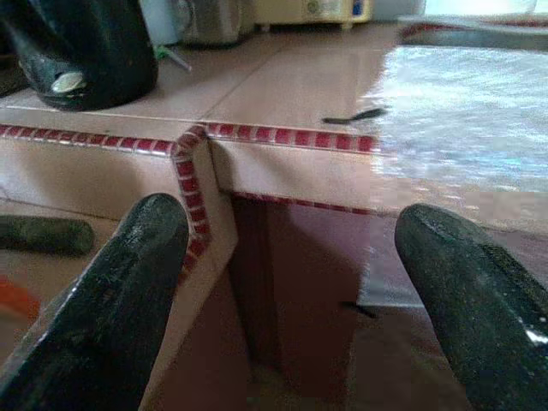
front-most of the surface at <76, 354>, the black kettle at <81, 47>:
The surface at <76, 354>.
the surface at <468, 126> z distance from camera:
28.2cm.
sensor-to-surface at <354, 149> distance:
30.4cm.
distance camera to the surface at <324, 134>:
32.1cm.
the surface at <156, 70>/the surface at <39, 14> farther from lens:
The surface at <156, 70>.
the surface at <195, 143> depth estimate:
34.0cm.
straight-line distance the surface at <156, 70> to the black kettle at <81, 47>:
10.3cm.
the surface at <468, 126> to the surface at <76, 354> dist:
31.0cm.
